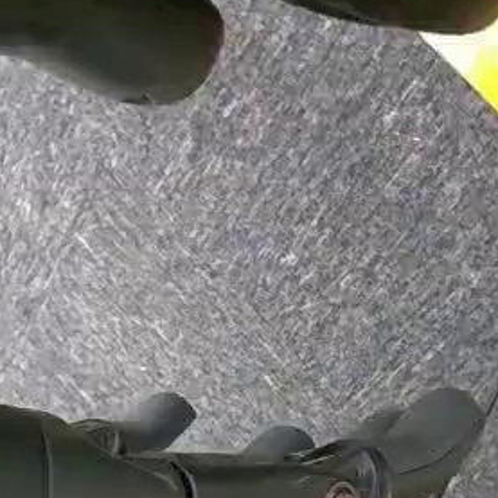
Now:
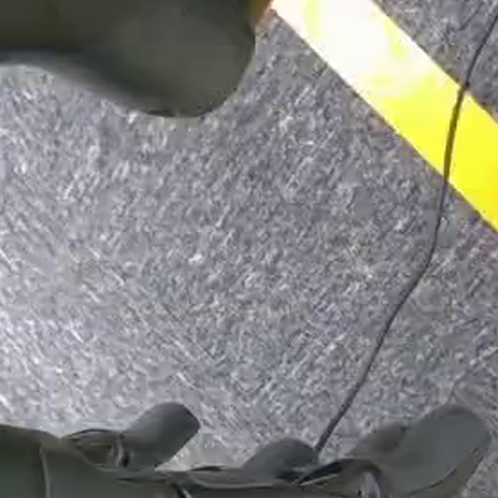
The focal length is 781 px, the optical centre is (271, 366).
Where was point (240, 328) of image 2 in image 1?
[332, 332]
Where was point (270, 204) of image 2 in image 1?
[370, 203]
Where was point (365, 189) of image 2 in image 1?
[475, 189]
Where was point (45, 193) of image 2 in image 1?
[135, 188]
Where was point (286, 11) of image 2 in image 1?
out of view
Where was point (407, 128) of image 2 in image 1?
out of view
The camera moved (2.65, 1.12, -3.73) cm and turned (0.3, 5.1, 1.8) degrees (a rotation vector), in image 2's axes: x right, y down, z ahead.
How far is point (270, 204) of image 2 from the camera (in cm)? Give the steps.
Match in image 1: (370, 203)
Lens distortion: small
With the camera's turn undone = (370, 203) rotated by (-0.3, -5.1, -1.8) degrees = (295, 206)
Shift in x = 295 - 270 = 25 px
Pixels from centre = 295 - 271 = 24 px
Depth = (focal length · move right - pixels from centre · move ahead) / shift = (781 · 2.65 - 24 · (-3.73)) / 25 = (2069.65 - (-89.52)) / 25 = 2159.17 / 25 = 86.4 cm
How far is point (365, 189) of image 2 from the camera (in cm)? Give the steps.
Match in image 1: (475, 189)
Lens distortion: small
With the camera's turn undone = (475, 189) rotated by (-0.3, -5.1, -1.8) degrees = (397, 191)
Shift in x = 397 - 365 = 32 px
Pixels from centre = 397 - 271 = 126 px
Depth = (focal length · move right - pixels from centre · move ahead) / shift = (781 · 2.65 - 126 · (-3.73)) / 32 = (2069.65 - (-469.98)) / 32 = 2539.63 / 32 = 79.4 cm
